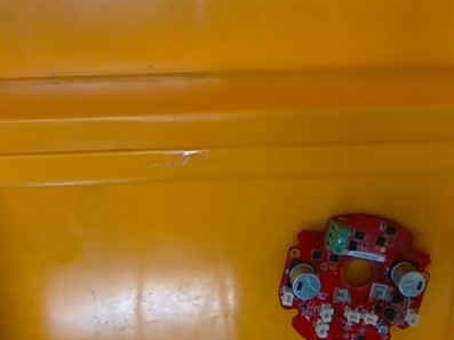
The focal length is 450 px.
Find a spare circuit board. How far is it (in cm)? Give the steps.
Pixel: (356, 282)
Endpoints: (285, 266), (422, 299)
Size in pixels = √((422 − 285)² + (299 − 266)²) = 141 px
True size ≈ 8.9 cm
Distance = focal length × true size / size in pixels = 450 × 8.9 / 141 = 28.4 cm
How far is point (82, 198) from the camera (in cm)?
26.1
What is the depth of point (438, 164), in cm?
19.0
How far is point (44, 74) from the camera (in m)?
0.236
